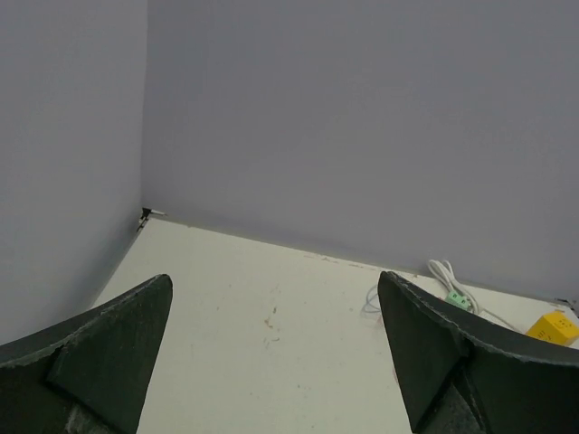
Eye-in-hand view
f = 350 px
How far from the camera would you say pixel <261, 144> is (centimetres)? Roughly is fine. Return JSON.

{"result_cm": 74}

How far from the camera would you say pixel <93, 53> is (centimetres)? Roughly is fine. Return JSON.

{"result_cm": 48}

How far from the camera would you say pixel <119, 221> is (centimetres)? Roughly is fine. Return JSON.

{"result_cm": 73}

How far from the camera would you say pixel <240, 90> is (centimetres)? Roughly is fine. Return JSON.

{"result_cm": 68}

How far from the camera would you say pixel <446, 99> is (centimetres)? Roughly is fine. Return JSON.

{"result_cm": 68}

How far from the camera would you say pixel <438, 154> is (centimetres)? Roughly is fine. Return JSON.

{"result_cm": 75}

